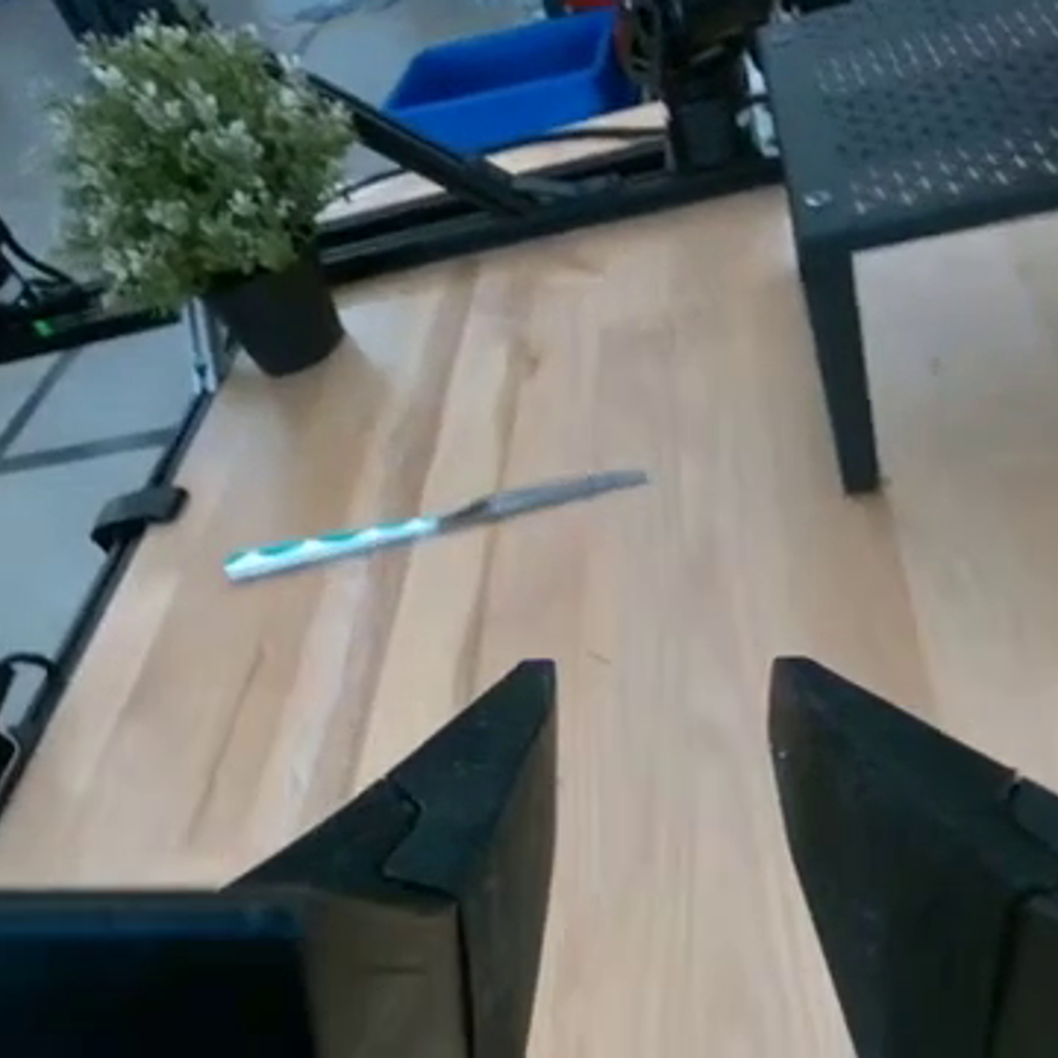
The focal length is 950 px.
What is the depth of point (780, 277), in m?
0.57
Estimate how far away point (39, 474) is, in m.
2.37
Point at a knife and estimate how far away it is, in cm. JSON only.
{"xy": [265, 559], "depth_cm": 51.3}
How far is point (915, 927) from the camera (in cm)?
7.0
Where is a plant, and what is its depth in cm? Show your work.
Location: (201, 142)
Edge pixels: (59, 174), (346, 147)
Apparent size = sqrt((346 - 59)^2 + (174 - 147)^2) = 288 px
Actual size ≈ 16.1 cm
Depth = focal length * actual size / apparent size = 950 * 16.1 / 288 = 53.1 cm
